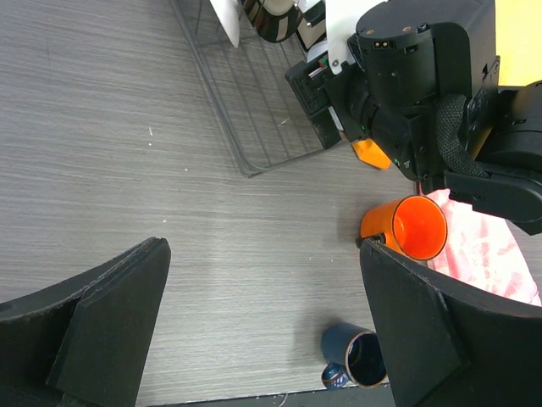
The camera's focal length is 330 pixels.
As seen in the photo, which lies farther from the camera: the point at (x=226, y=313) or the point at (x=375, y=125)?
The point at (x=226, y=313).

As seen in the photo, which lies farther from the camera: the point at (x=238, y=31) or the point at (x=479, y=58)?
The point at (x=238, y=31).

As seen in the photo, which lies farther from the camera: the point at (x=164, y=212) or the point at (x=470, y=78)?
The point at (x=164, y=212).

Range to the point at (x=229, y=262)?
Approximately 43.6 centimetres.

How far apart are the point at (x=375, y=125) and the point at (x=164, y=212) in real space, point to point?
Approximately 28.1 centimetres.

